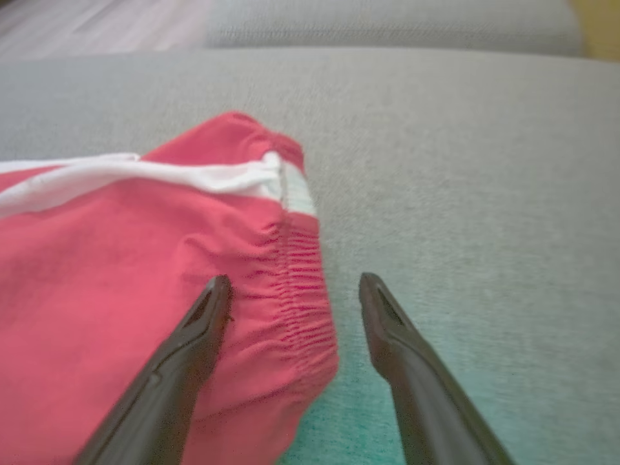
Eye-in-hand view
Can you tell how much farther the camera is from point [247, 63] than from point [161, 445]?
Answer:
Approx. 23 cm.
Tell me which of point [14, 197] and point [528, 101] sits nearer to the lens.
Answer:
Point [14, 197].
If you stretched a string from point [528, 101] straight to point [615, 371], how long would it be?
Answer:
Approx. 19 cm.
Point [533, 369] — depth?
Answer:
Approx. 13 cm.
Determine whether point [615, 371] is located at a distance greater than 5.2 cm from the camera.
Answer:
Yes.
Roughly how far is point [533, 369] from point [14, 197] in the actual scene?
Answer:
Approx. 25 cm.
how far away is point [556, 211] from the camera in this shot
Answer:
Approx. 17 cm.
What's the straight distance from point [161, 445] over to point [247, 63]?
Answer:
Approx. 30 cm.
